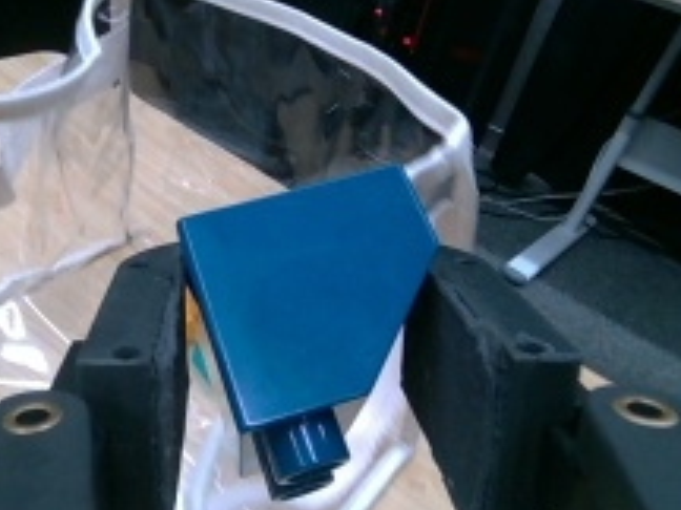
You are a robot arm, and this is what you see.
What's the depth to the spot at (487, 99) in meters? Leave out the unit.
2.15
Say which is nearer to the lens: the spot at (1, 11) or the spot at (307, 67).
spot at (307, 67)
Depth estimate for the spot at (506, 259), please. I need it in meters. Leave out the unit.
1.90
